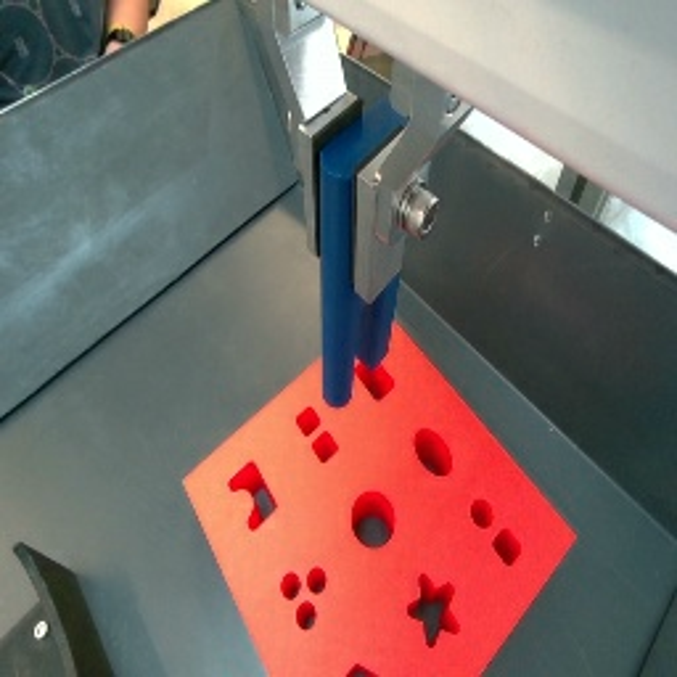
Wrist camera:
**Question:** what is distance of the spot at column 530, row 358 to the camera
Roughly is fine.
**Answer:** 41 cm

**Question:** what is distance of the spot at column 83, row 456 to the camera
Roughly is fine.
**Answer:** 42 cm

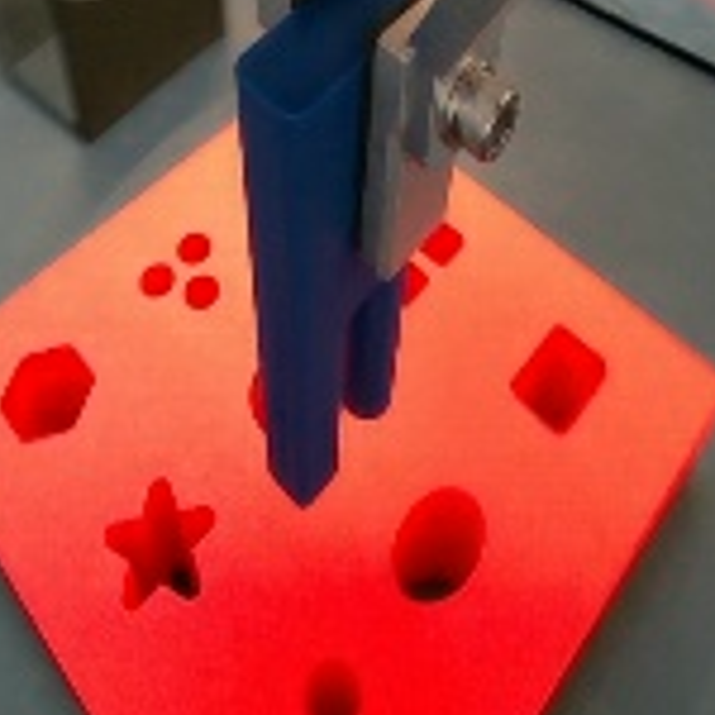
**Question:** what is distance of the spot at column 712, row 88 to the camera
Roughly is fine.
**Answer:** 47 cm

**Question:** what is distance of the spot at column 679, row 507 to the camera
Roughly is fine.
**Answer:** 32 cm

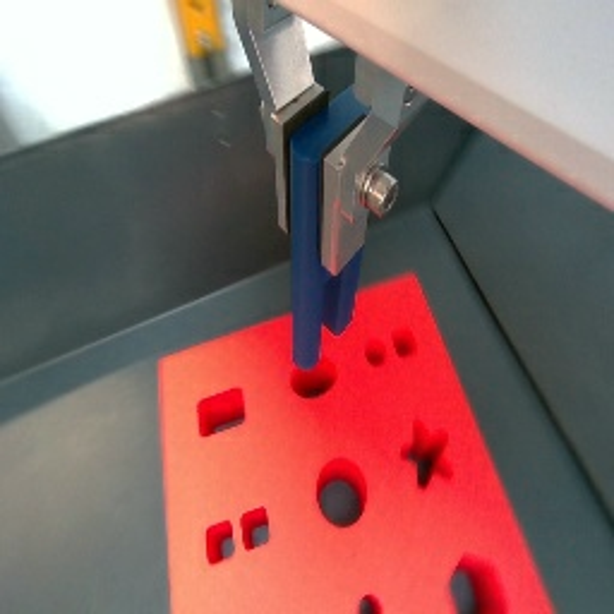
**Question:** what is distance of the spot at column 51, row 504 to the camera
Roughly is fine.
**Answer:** 31 cm

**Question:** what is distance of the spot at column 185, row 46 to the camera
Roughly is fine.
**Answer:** 32 cm

